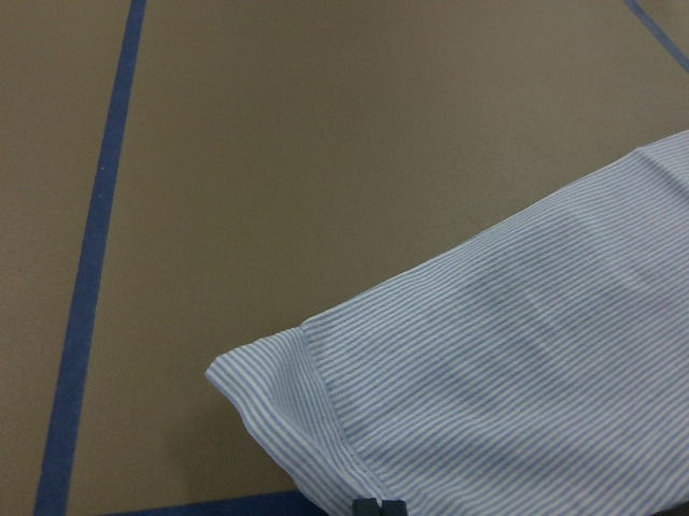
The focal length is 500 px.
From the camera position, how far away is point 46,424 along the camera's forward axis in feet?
0.573

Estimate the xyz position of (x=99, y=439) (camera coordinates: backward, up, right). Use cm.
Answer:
(-17.4, -6.2, -8.5)

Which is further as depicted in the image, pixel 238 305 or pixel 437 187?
pixel 437 187

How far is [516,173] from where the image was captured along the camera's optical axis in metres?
0.280

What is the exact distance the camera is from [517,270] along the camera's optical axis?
0.231 m

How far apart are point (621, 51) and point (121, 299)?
386 mm

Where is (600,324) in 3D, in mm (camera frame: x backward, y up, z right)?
(-222, -28, 113)

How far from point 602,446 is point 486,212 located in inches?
4.81

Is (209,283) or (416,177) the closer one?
(209,283)

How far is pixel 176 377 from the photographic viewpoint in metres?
0.190

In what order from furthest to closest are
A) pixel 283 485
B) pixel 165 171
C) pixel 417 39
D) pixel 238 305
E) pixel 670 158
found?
pixel 417 39, pixel 670 158, pixel 165 171, pixel 238 305, pixel 283 485

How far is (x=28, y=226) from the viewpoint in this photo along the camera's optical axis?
22.2cm

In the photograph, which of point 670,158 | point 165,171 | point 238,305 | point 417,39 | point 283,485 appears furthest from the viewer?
point 417,39

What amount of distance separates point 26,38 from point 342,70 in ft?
0.636

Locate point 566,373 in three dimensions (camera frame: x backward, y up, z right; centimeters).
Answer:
(-20.6, -4.7, 9.1)

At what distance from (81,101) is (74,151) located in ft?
0.130

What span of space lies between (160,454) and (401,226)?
145 mm

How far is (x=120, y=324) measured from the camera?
0.656ft

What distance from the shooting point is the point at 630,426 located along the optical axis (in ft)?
0.635

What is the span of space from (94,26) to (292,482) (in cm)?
30.3

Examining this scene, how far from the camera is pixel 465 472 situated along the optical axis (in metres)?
0.179

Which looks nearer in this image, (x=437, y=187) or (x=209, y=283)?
(x=209, y=283)

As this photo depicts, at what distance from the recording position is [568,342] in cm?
21.4
